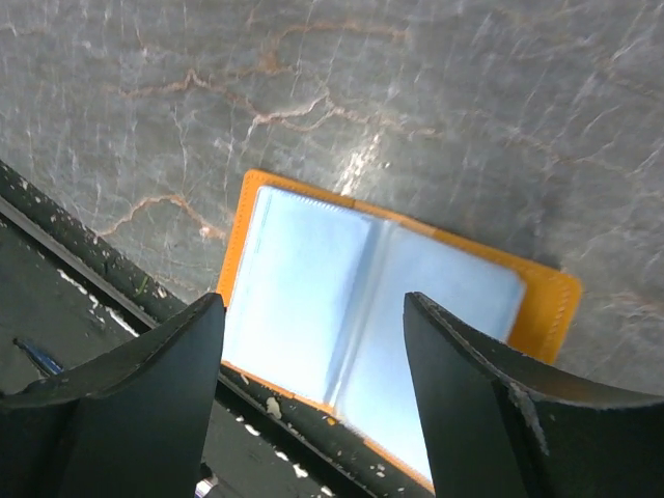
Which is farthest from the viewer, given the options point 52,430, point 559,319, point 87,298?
point 87,298

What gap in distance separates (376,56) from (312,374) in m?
0.150

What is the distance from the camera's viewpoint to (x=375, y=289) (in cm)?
19.7

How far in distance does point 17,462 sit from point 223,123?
7.96 inches

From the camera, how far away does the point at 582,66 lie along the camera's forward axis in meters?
0.176

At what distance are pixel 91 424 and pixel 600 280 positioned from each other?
0.184 meters

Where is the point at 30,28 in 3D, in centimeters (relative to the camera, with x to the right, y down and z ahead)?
(-18.7, -13.7, 27.0)

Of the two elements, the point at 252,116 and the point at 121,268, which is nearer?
the point at 252,116

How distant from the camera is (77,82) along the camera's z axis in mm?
261

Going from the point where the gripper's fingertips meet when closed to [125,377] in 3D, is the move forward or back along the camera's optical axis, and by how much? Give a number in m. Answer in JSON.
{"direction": "back", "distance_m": 0.071}

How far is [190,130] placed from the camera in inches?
9.35

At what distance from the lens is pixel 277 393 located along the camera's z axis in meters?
0.250

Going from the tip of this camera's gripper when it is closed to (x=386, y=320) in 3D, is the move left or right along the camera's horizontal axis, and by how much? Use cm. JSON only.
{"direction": "right", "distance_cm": 2.9}

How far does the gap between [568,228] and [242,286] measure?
0.150 m

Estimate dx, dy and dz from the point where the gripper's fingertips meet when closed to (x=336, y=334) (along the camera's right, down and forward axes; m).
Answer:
(0.008, 0.022, 0.061)

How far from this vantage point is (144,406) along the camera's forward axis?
0.079 metres

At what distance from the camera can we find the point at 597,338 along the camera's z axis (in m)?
0.183

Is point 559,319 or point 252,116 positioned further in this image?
point 252,116

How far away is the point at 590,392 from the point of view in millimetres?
69

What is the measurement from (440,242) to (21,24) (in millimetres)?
290

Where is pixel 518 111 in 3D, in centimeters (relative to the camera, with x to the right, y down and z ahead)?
(7.6, -5.6, 18.5)

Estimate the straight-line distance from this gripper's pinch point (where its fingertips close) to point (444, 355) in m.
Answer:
0.057

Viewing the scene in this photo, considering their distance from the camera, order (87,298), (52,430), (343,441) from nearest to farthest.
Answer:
(52,430) → (343,441) → (87,298)

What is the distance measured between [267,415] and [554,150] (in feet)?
0.648

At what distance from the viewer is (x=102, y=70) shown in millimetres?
254

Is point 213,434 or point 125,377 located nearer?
point 125,377

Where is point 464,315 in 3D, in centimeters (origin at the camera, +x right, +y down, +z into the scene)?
(4.9, 2.5, 16.9)
